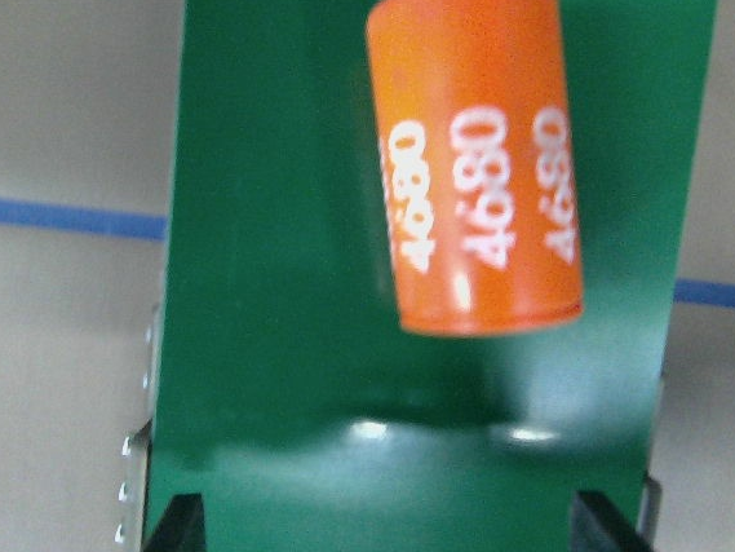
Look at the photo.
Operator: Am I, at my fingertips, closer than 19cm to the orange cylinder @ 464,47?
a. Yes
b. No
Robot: a
